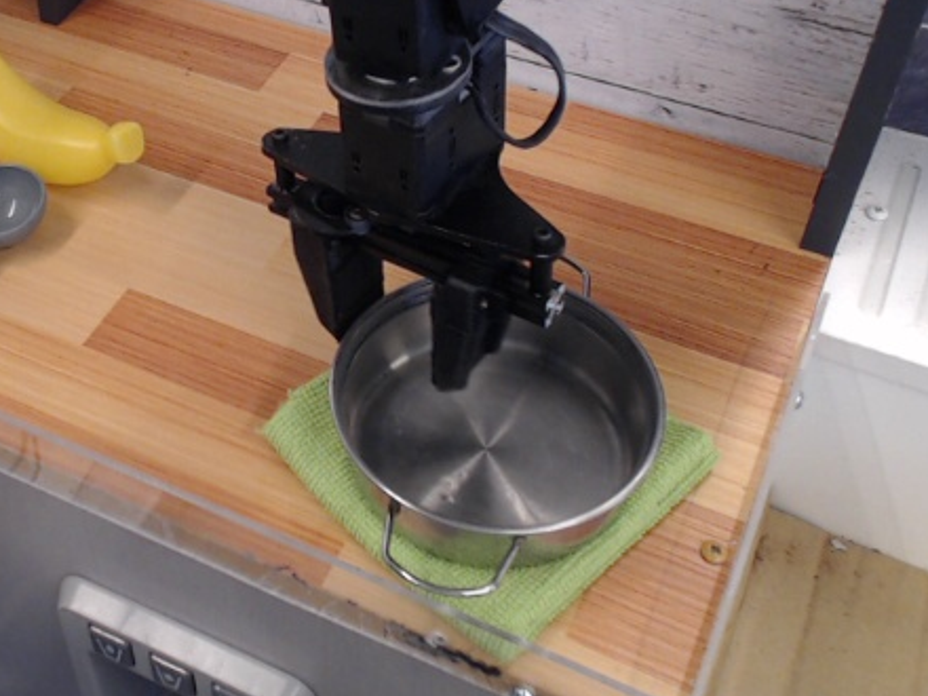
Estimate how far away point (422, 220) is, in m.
0.364
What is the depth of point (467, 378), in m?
0.391
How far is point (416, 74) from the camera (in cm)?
33.3
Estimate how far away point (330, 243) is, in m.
0.396
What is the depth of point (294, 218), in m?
0.395
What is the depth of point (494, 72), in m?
0.367
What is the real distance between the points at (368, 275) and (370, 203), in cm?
5.6
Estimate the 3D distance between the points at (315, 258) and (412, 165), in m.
0.061
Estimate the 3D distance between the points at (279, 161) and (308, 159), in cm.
1.6
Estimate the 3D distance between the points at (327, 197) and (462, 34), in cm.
8.1
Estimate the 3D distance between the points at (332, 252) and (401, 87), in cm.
7.9
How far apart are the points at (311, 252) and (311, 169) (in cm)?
2.8
